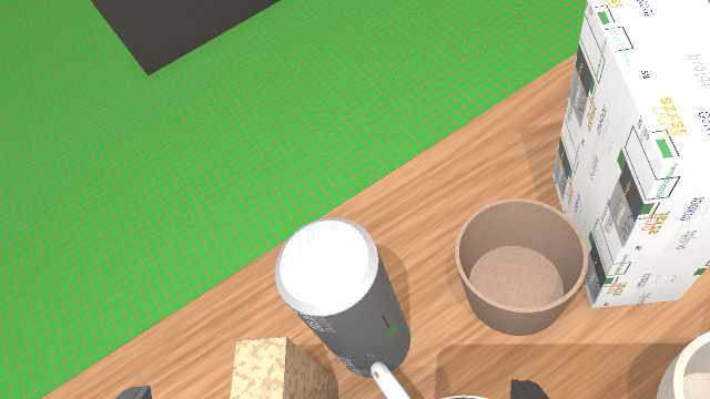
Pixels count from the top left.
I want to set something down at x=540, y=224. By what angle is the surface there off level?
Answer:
86°
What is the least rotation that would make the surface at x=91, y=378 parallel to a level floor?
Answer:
0°
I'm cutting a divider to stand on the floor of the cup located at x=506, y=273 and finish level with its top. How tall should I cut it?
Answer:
5.5 cm
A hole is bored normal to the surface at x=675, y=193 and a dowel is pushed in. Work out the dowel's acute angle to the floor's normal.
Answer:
90°
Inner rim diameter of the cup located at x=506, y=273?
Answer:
7.2 cm
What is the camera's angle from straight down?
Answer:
35°
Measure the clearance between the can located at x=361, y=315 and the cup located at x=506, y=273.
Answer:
4.1 cm
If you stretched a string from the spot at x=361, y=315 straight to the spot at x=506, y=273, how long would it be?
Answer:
15.1 cm
